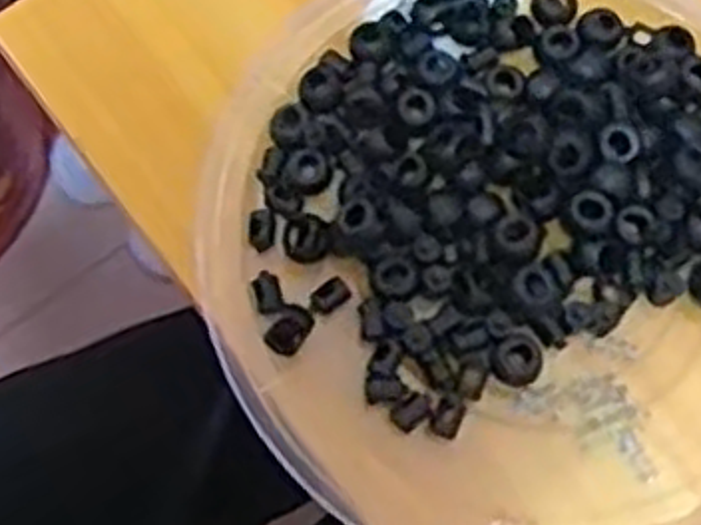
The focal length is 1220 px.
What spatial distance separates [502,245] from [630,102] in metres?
0.079

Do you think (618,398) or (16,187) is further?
(16,187)

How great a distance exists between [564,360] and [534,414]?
22 mm

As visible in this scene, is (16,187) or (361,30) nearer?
(361,30)

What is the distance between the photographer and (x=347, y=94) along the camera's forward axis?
0.453 m

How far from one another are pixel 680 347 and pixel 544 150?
84 millimetres

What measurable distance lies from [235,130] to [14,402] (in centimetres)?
19.4

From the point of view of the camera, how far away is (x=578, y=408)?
0.433 meters

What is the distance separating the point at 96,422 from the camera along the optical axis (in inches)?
21.72

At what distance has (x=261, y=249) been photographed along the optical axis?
44.1 centimetres

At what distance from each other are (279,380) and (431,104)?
116 millimetres

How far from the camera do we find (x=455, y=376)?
42.8 centimetres

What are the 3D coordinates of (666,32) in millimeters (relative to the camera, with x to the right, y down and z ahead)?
(121, -89, 473)

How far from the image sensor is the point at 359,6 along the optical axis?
0.470 meters

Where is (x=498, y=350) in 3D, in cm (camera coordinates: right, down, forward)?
(5.0, 3.0, 42.9)

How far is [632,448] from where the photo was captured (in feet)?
1.415

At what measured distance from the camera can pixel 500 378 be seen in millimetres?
430

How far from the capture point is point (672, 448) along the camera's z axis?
434 mm

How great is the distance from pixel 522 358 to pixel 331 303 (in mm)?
68

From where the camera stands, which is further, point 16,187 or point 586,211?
point 16,187

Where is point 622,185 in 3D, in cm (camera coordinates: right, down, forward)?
(9.5, -2.8, 43.9)
